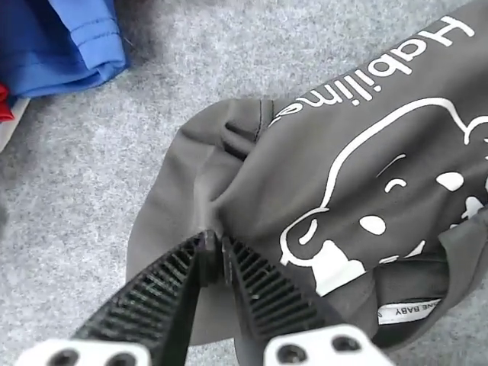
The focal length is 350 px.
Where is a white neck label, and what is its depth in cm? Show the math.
Position in the image: (407, 312)
Edges: (377, 315), (432, 309)
Size in the image = √((432 − 377)² + (315 − 309)²) = 55 px
Real size ≈ 2.6 cm
Depth = focal length × real size ÷ size in the image = 350 × 2.6 ÷ 55 = 16.5 cm
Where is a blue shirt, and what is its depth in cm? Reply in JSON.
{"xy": [62, 46], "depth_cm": 18.9}
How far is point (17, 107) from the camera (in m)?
0.194
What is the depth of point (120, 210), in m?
0.201
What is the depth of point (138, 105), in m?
0.197
